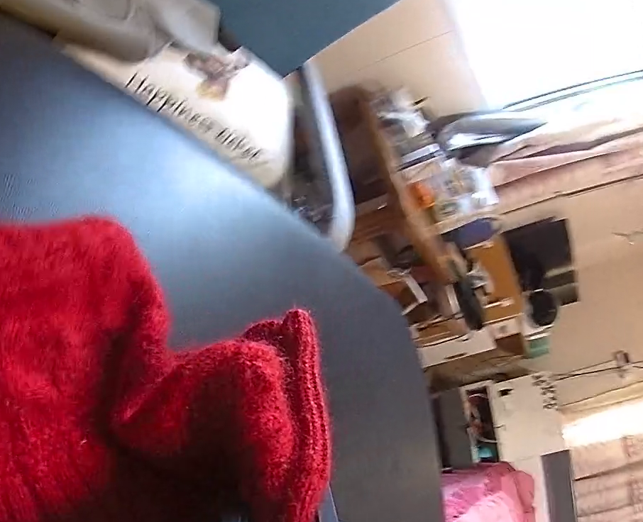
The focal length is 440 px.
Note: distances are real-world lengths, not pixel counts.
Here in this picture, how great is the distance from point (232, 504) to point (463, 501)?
1.295 m

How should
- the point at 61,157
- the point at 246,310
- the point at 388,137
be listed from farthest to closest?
the point at 388,137
the point at 246,310
the point at 61,157

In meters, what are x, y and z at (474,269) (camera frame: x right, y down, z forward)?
(0.695, 0.014, 1.921)

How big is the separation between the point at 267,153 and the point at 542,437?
2.769 metres

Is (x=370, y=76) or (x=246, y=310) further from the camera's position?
(x=370, y=76)

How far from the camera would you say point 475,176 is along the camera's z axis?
156.2 cm

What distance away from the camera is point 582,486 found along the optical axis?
2339 millimetres

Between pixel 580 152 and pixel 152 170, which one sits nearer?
pixel 152 170

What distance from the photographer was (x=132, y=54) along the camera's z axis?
527 mm

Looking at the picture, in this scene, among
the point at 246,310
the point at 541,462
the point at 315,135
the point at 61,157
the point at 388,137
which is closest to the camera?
the point at 61,157

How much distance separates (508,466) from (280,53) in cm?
252.3

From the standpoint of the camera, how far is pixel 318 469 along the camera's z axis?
101 mm

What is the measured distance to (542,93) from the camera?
5.100 feet

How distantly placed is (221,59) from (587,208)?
2.207 metres

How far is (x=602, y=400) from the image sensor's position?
255.1 cm

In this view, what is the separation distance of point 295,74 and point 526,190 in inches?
43.68

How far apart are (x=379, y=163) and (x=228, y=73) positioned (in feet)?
2.329

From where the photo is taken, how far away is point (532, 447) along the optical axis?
255.9 cm

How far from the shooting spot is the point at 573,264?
8.411 ft

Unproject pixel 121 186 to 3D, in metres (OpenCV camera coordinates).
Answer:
(-0.151, -0.064, 0.312)

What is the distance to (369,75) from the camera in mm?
1374

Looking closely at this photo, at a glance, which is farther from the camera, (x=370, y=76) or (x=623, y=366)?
(x=623, y=366)

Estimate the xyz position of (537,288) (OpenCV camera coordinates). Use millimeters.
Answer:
(1371, 102, 2548)
